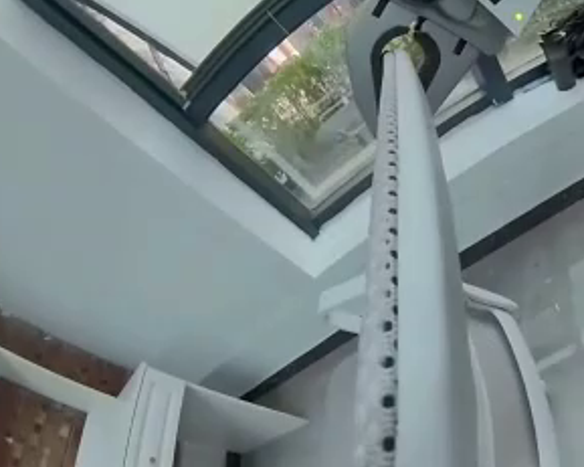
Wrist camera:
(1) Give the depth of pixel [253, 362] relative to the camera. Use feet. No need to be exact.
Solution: Pixel [253, 362] sits 5 ft from the camera.
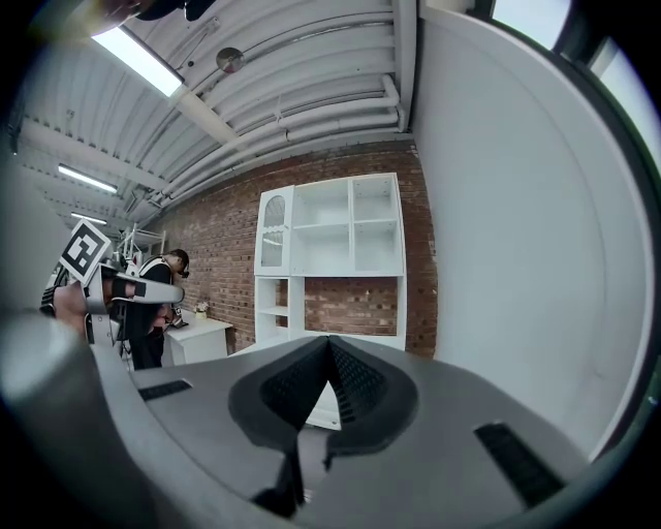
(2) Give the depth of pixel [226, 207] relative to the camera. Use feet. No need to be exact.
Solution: Pixel [226, 207] sits 5 ft from the camera.
